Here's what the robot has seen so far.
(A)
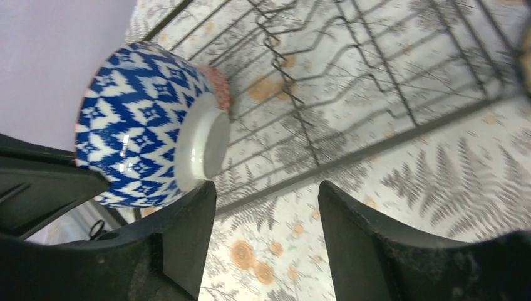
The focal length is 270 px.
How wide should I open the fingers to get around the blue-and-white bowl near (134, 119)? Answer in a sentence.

A gripper closing on the blue-and-white bowl near (134, 119) needs an opening of about 0.089 meters.

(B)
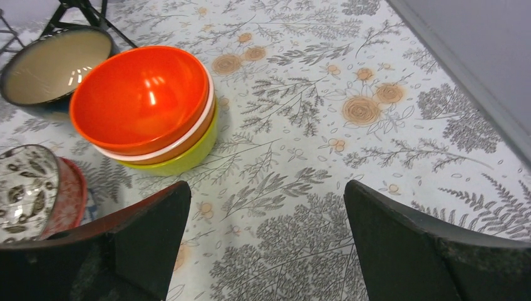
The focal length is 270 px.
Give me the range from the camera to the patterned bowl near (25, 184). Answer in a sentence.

Seen from the camera, the patterned bowl near (25, 184) lies at a depth of 0.245 meters.

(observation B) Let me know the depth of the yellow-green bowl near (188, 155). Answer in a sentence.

Relative to the camera, the yellow-green bowl near (188, 155) sits at a depth of 0.234 meters.

